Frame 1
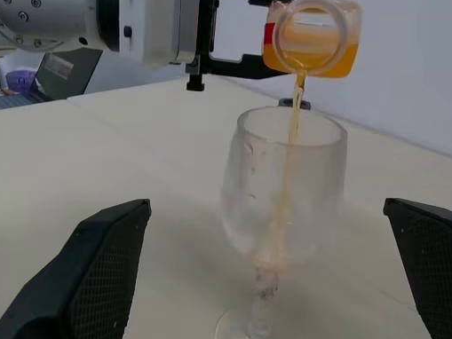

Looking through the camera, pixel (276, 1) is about 17.5 centimeters away.
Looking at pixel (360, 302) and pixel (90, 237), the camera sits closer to pixel (90, 237).
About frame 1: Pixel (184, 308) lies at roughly 29.1 centimeters from the camera.
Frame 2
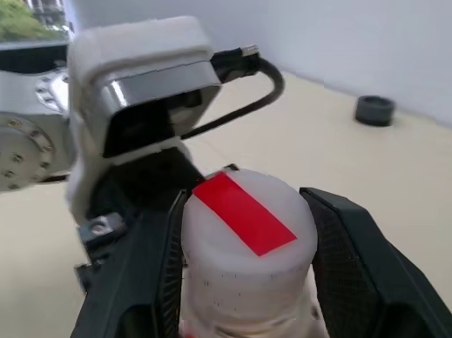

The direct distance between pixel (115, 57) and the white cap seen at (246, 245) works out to 6.7 centimeters.
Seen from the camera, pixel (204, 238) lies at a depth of 8.6 centimeters.
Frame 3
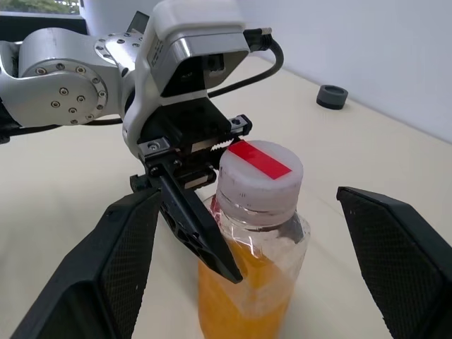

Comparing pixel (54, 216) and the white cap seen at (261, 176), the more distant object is pixel (54, 216).
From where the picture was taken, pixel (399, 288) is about 6.9 centimeters away.
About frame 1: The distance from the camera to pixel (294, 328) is 28.2 centimeters.
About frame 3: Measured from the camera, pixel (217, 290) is 14.8 centimeters away.
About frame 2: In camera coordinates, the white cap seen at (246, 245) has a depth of 8.3 centimeters.
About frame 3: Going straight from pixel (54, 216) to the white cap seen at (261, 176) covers 27.0 centimeters.
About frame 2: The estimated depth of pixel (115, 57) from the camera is 10.2 centimeters.
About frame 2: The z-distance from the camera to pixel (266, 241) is 8.4 centimeters.
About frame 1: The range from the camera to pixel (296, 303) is 30.4 centimeters.
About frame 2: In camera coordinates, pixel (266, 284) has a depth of 8.1 centimeters.
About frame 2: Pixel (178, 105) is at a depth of 11.8 centimeters.
